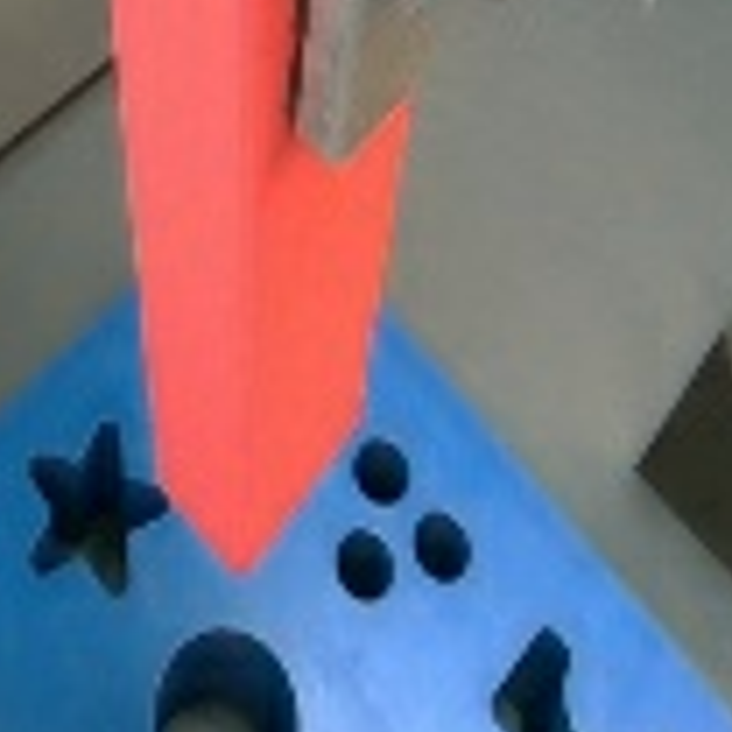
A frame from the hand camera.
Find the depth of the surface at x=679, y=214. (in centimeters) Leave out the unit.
51.0
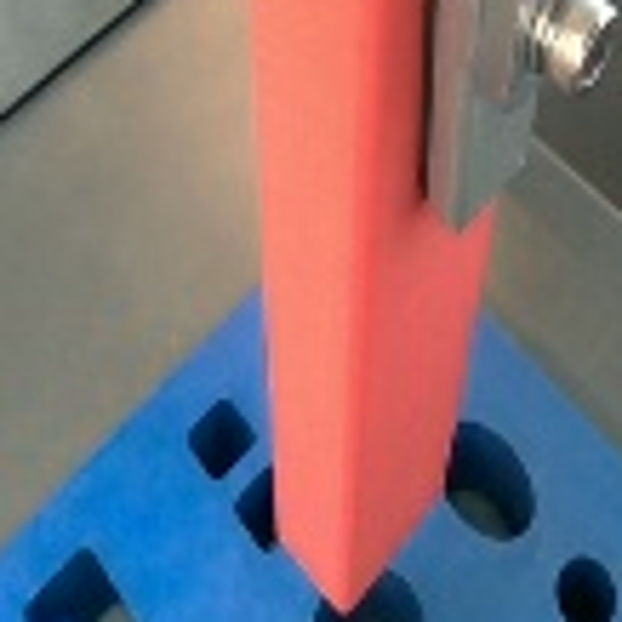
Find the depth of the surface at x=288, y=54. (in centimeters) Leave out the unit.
12.9
